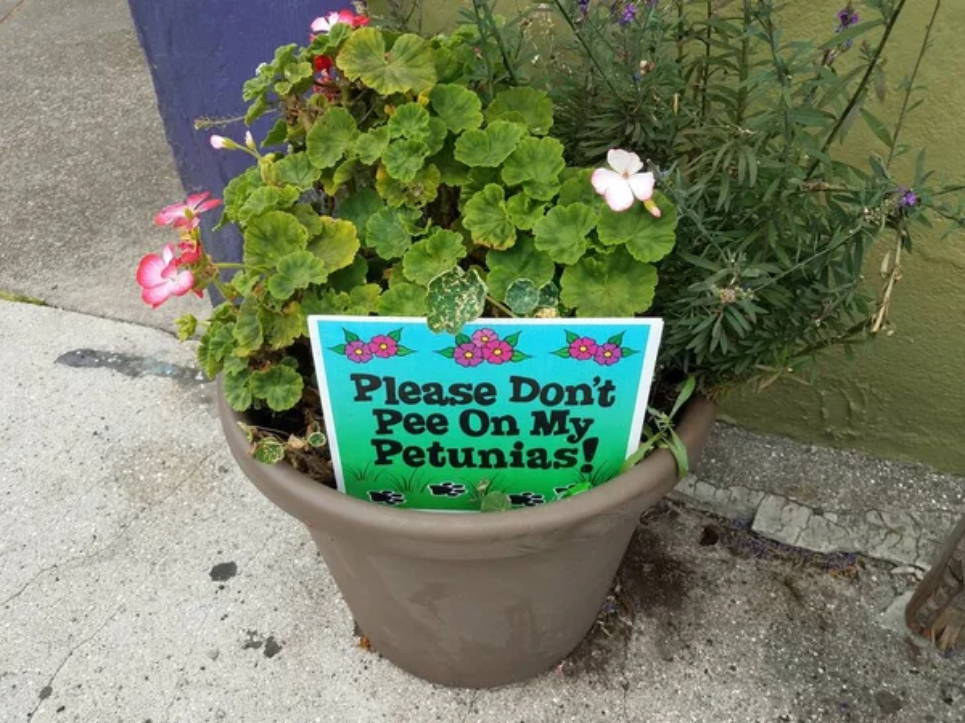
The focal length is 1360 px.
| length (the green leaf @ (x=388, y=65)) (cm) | 8.0 |
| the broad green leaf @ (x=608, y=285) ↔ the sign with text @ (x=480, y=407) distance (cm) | 14.2 |
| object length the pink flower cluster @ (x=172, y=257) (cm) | 10.2 |
